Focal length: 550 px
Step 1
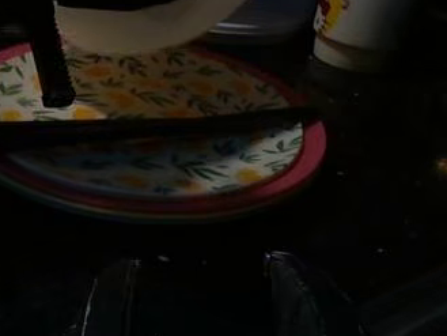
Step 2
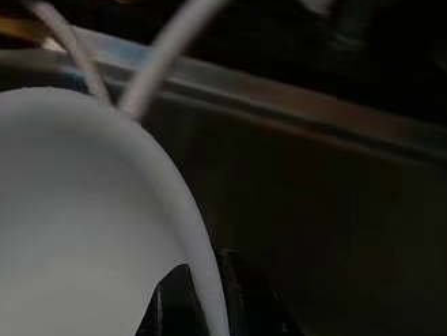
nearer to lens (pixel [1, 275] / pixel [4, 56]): Pixel [1, 275]
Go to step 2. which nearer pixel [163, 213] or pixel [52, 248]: Pixel [163, 213]
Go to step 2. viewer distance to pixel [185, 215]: 9 centimeters
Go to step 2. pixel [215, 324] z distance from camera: 8 centimeters
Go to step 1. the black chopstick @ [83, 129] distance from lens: 27 centimeters
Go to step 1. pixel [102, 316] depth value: 8 centimeters
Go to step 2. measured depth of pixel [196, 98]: 34 centimeters
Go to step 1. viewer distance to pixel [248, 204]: 25 centimeters
